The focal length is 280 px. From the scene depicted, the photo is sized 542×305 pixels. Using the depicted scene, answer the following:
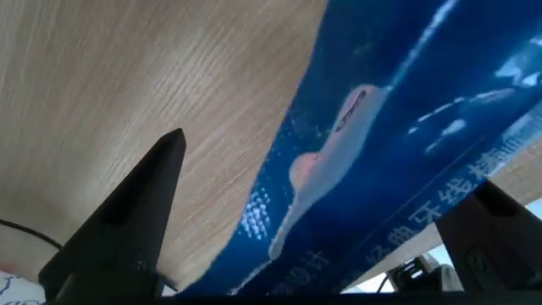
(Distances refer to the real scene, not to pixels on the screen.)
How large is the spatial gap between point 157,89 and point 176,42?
0.04 metres

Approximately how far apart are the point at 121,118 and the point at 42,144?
0.320 ft

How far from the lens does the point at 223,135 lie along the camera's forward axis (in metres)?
0.23

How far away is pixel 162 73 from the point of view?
8.26 inches

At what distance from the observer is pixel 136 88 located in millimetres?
219

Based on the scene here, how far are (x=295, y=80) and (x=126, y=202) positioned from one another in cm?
14.2

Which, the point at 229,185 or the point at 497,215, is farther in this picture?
the point at 229,185

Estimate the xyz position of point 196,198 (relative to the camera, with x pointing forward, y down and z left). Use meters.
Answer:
(0.261, 0.044, 0.070)

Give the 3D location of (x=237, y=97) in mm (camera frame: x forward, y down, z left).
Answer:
(209, -41, 25)

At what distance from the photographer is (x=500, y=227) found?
0.236ft

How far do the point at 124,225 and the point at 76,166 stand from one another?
0.801 ft

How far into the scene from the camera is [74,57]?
0.705 feet

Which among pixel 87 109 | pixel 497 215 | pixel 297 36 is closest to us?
pixel 497 215

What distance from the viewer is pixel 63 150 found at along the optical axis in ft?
0.86

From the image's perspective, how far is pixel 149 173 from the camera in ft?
0.31

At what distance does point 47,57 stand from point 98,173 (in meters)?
0.11

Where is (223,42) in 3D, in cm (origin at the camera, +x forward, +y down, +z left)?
(19.2, -7.6, 3.3)

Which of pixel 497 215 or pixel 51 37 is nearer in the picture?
pixel 497 215

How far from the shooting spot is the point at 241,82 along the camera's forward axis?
0.20 meters

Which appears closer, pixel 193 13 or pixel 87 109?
pixel 193 13

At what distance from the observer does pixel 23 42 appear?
0.703 feet

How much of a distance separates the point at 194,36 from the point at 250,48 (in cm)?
4.1

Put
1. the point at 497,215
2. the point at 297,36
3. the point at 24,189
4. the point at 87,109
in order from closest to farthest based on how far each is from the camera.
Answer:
the point at 497,215, the point at 297,36, the point at 87,109, the point at 24,189
